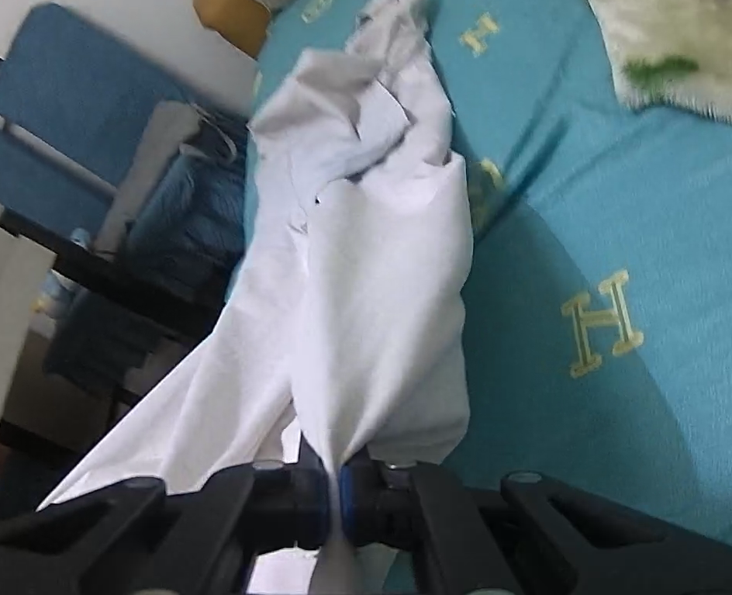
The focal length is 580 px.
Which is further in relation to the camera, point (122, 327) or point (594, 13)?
point (122, 327)

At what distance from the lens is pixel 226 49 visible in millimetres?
1339

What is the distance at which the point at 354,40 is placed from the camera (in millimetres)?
584

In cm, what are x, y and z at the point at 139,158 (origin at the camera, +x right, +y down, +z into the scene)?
(-56.3, -35.1, 134.4)

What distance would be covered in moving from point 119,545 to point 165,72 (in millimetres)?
1487

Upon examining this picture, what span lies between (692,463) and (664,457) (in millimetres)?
14

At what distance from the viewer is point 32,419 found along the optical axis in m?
1.519

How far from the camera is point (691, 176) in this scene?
0.270m

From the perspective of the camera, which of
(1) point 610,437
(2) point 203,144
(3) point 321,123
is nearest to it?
(1) point 610,437

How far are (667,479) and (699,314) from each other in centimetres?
7.7

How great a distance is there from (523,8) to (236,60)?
1.074 metres

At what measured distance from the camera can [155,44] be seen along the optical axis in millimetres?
1305

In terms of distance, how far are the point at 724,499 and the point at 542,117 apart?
280mm

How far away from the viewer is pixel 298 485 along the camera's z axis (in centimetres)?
9.9

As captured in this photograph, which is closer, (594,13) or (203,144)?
(594,13)

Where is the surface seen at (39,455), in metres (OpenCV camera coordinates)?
(-0.891, 0.436, 1.362)

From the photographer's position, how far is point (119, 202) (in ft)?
4.330

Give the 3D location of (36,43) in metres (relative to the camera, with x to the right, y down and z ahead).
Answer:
(-0.826, -0.656, 1.196)

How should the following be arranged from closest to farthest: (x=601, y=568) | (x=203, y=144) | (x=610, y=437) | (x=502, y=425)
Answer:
(x=601, y=568) < (x=610, y=437) < (x=502, y=425) < (x=203, y=144)

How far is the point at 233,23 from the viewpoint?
3.829 ft

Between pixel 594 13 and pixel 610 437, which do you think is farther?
pixel 594 13

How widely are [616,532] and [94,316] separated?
139.0 cm

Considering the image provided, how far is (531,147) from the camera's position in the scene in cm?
37.3
